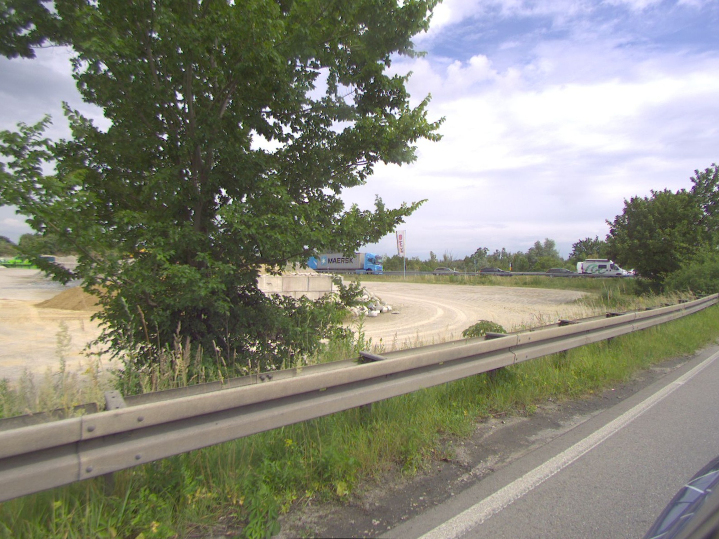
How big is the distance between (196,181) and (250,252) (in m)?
1.14

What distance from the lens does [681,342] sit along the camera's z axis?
8490 millimetres

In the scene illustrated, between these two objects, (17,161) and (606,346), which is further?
(606,346)

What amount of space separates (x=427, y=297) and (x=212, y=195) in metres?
34.7

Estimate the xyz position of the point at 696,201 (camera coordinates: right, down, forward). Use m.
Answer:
(24.76, -4.87, 33.88)

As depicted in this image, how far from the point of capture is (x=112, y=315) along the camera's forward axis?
4.29 meters

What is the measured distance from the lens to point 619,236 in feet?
117

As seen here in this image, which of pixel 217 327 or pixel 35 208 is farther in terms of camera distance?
pixel 217 327

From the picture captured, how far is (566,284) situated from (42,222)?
63577 millimetres

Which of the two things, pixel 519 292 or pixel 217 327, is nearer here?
pixel 217 327

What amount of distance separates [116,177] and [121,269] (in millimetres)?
2445

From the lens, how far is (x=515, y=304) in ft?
115

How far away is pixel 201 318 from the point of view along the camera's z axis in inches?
224

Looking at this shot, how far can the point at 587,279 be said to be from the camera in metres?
60.7

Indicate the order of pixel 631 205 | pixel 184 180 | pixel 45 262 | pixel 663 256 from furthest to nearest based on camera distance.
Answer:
pixel 631 205
pixel 663 256
pixel 184 180
pixel 45 262

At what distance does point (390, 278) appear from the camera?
7035cm

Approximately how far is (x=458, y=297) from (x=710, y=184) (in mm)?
20044

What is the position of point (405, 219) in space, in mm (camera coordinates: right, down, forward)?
(613, -652, 6077)

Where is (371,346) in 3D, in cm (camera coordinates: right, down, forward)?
(44, 277, 1678)

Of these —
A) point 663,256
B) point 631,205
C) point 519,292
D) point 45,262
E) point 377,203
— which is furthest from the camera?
point 519,292

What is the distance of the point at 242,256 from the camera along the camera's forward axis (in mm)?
5092

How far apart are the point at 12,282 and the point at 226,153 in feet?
211

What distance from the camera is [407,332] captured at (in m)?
20.4
